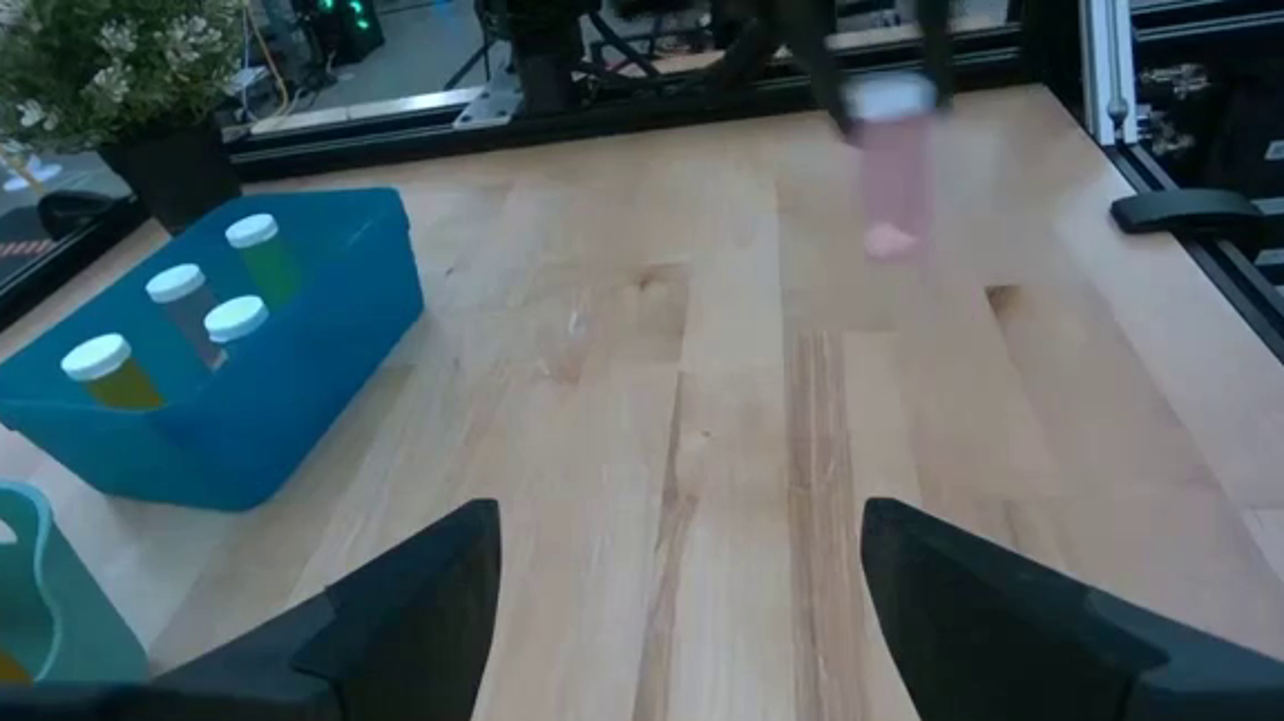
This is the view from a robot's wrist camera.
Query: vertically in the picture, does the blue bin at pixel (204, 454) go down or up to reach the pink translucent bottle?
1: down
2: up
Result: 2
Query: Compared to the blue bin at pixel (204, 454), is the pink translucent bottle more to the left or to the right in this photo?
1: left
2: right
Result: 2
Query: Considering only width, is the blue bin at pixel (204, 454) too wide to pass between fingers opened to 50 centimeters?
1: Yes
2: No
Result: 2
